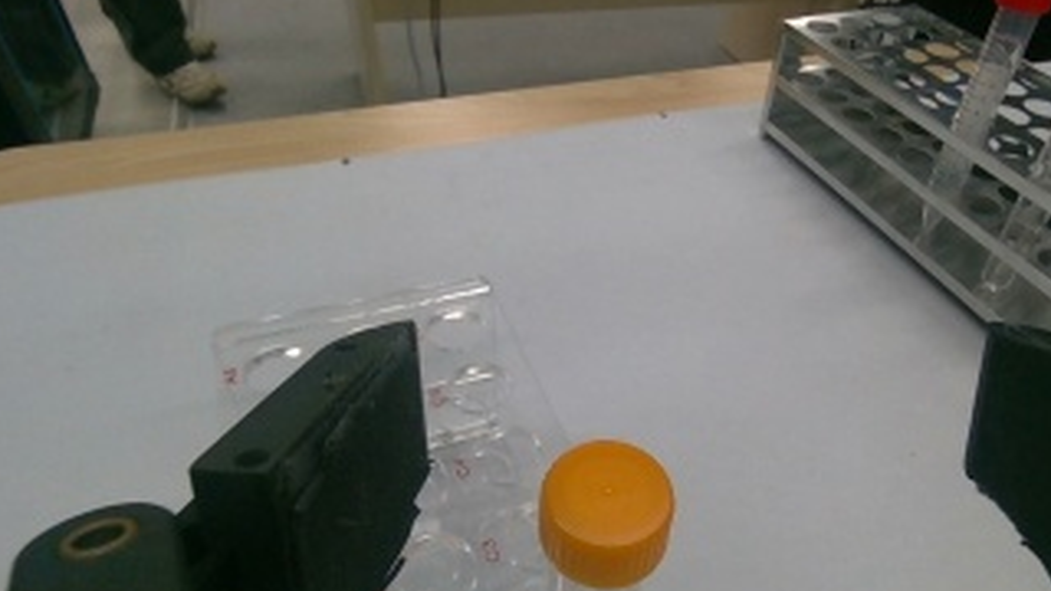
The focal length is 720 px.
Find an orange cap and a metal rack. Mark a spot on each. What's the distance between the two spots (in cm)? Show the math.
Orange cap: at (605, 487), depth ≈ 11.0 cm
Metal rack: at (872, 64), depth ≈ 37.1 cm
Difference in the image plane ≈ 21.7 cm
Depth difference = 37.1 - 11.0 = 26.1 cm
Total distance = √(difference in the image plane² + depth difference²) = √(21.7² + 26.1²) = 33.9 cm
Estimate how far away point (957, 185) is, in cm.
33.3
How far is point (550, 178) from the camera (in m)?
0.401
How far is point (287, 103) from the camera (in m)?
1.875
